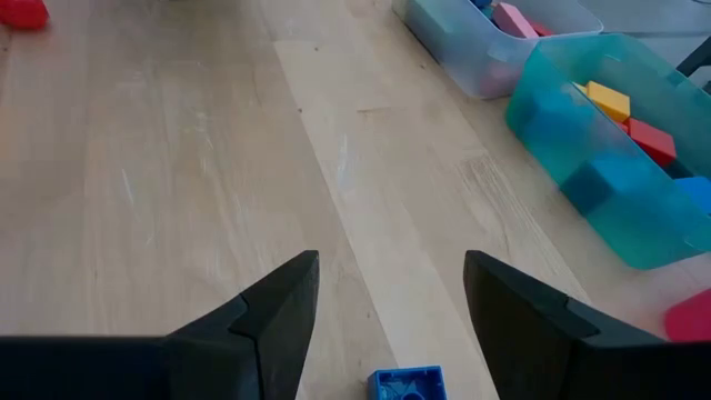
With equal real widths, which would appear narrower in the image: the yellow block at column 611, row 100 or the small blue block at column 408, row 383?
The yellow block.

If the photo were rotated 180 degrees, which side of the yellow block at column 611, row 100 would the small blue block at column 408, row 383 be on, left or right?
Right.

If the small blue block at column 408, row 383 were picked up and set down right beside the yellow block at column 611, row 100, would it have moved mostly away from the camera or toward the camera?
Away from the camera.

If you extend the line from the small blue block at column 408, row 383 through the yellow block at column 611, row 100 beyond the yellow block at column 611, row 100, does it keep heading right or left horizontally?
Right.

With the gripper at the image centre, which of its sides is less likely to bump the teal bin at column 642, row 215, left or right?
Left.

If the items were numbered upward starting from the bottom of the picture, which of the small blue block at column 408, row 383 or the yellow block at column 611, row 100 gets the larger number?
The yellow block.

